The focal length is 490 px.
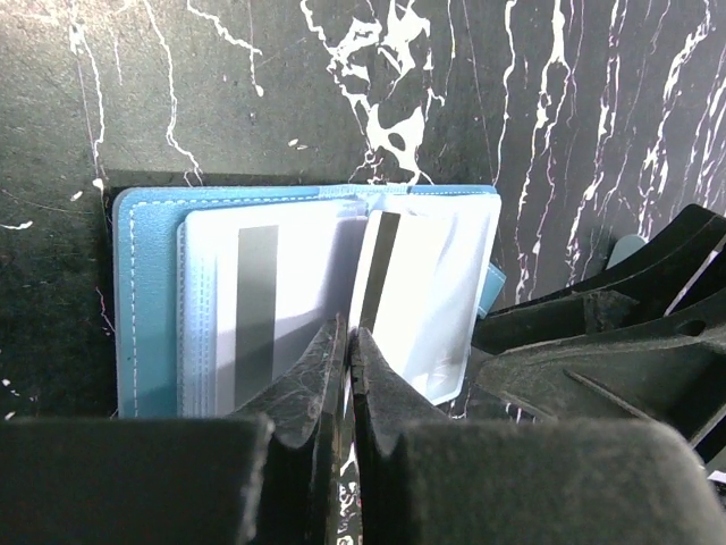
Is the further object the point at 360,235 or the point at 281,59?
the point at 360,235

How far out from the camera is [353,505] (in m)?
0.221

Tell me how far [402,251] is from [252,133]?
61 mm

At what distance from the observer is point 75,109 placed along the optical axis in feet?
0.341

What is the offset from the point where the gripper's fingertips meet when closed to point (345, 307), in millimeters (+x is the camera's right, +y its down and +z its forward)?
(-1, -8, 10)

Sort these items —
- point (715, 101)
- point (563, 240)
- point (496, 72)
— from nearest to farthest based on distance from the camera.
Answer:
point (496, 72) → point (563, 240) → point (715, 101)

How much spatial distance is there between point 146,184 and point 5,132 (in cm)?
3.0

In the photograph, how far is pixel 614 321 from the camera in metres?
0.230

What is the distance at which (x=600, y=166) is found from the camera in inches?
11.21

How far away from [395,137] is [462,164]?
0.135ft

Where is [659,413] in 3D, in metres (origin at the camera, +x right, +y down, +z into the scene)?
(0.116, 0.055, 0.191)

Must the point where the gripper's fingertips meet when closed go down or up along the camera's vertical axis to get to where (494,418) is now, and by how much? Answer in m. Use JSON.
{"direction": "down", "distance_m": 0.068}

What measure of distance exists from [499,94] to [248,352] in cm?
14.4

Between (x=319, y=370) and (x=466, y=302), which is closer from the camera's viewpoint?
(x=319, y=370)

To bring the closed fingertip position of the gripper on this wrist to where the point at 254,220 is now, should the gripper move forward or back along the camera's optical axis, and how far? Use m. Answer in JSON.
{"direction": "back", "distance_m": 0.020}

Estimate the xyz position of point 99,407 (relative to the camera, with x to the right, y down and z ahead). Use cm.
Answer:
(-7.0, 3.6, 12.7)

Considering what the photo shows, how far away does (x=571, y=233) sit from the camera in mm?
285

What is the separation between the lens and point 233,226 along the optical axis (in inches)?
4.93

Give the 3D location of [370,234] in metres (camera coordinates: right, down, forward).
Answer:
(0.002, -0.012, 0.151)

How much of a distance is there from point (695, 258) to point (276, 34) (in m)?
0.201

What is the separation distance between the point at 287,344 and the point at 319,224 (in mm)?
37

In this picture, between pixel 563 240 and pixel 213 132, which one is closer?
pixel 213 132

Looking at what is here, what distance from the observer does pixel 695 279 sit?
21.9cm

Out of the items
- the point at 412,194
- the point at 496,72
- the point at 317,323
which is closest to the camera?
the point at 317,323

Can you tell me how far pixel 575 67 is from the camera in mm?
234

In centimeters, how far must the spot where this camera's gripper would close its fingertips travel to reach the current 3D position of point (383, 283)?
2.4

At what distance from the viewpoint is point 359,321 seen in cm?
15.9
